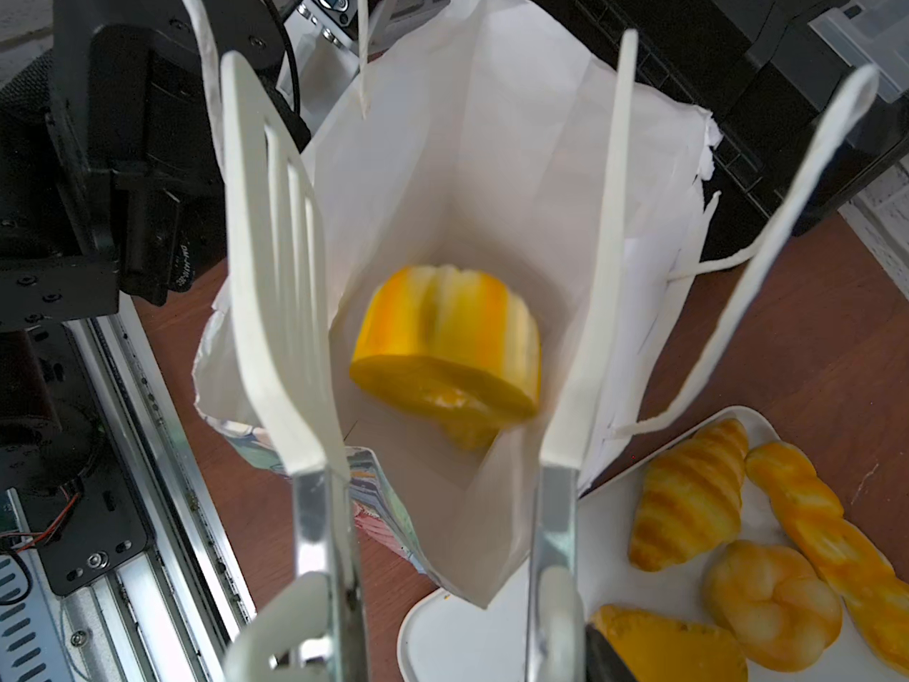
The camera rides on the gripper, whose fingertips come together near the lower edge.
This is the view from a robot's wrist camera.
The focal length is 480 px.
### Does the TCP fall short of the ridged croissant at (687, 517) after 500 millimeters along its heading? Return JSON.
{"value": false}

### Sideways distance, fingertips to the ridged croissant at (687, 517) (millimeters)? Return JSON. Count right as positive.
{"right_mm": 181}

